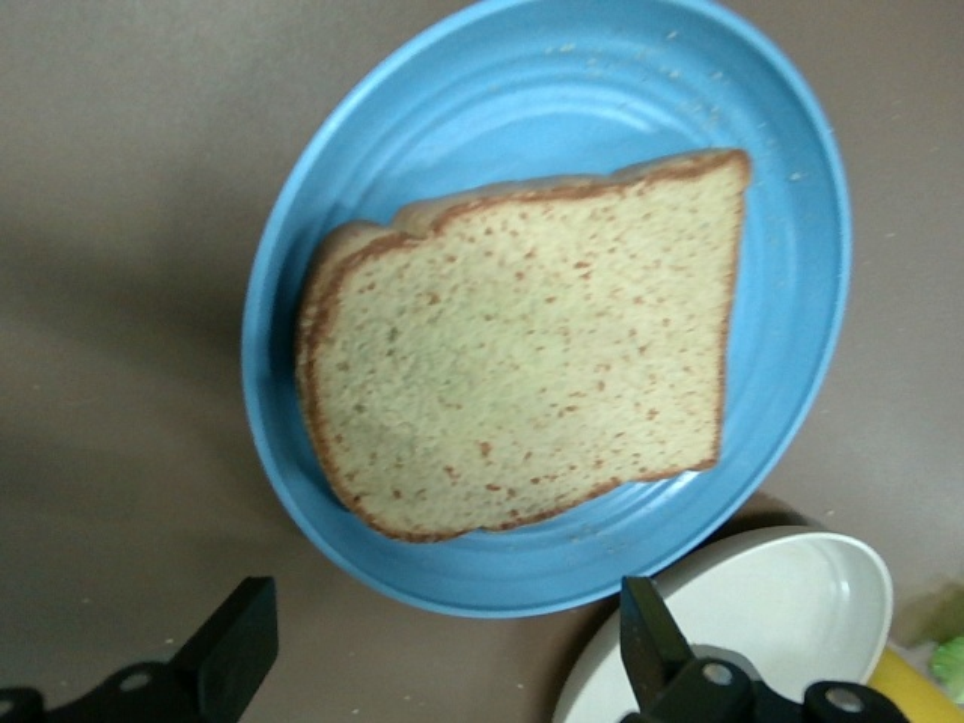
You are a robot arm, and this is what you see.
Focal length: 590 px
closest to fingertips? the blue plate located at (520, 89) / the slice
Tell me briefly. -> That's the slice.
